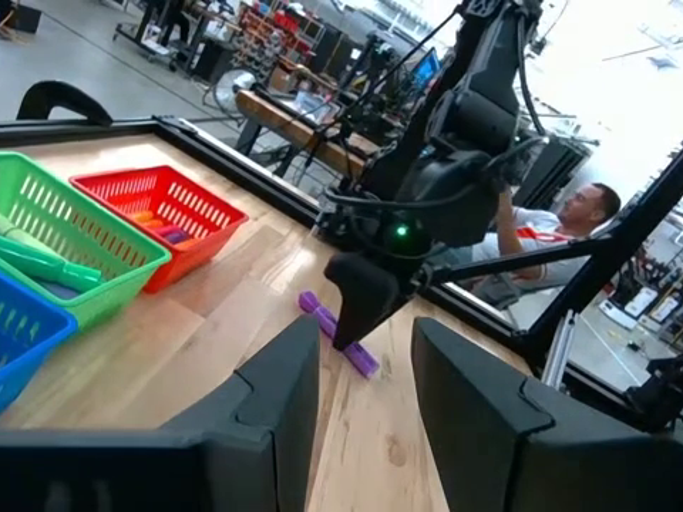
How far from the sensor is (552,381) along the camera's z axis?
2.281 feet

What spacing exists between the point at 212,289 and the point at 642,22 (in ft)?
16.037

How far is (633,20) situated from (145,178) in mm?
4861

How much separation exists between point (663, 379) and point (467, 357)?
0.898 m

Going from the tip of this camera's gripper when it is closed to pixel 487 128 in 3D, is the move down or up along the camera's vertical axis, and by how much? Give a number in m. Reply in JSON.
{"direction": "up", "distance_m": 0.133}

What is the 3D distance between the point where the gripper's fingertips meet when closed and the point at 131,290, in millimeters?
272

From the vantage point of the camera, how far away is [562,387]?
76.8cm

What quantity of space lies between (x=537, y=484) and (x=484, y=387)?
17 millimetres

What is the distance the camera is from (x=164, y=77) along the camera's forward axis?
15.622ft

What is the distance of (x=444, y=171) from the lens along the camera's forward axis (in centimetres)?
35.8

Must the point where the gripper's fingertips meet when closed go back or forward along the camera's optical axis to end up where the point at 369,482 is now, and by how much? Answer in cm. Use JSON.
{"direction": "forward", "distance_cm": 22.8}

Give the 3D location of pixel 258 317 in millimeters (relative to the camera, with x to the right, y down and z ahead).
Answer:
(-82, 61, 450)

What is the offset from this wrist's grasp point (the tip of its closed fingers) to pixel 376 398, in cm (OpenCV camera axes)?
(2.5, 11.7, 33.1)

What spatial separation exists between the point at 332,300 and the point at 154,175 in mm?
250

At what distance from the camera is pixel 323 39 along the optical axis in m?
4.279

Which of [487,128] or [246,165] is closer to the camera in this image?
[487,128]

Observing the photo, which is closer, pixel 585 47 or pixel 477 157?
pixel 477 157

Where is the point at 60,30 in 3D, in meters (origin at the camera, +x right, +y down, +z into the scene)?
(-2.683, -2.151, 4.316)

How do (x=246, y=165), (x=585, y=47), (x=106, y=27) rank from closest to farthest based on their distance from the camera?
(x=246, y=165) < (x=585, y=47) < (x=106, y=27)

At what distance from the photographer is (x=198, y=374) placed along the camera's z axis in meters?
0.339

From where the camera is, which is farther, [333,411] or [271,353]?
[333,411]

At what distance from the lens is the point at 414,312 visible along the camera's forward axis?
691 millimetres

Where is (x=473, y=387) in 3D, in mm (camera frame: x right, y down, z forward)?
(21, 21, 73)

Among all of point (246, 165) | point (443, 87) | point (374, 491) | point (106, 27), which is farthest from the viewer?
point (106, 27)

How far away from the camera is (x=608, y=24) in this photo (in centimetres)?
406.1

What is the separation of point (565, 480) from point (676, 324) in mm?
4853

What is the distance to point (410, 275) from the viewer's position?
1.456 feet
